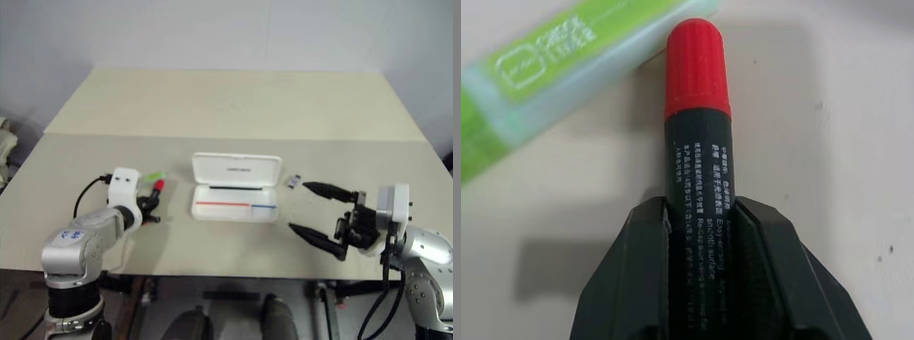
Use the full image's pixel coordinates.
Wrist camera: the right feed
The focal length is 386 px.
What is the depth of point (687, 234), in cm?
8.7
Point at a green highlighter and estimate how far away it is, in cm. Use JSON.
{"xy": [530, 80], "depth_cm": 10.1}
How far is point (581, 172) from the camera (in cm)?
10.8
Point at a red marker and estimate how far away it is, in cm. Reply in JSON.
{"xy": [700, 187], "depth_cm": 9.1}
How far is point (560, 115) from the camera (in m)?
0.109
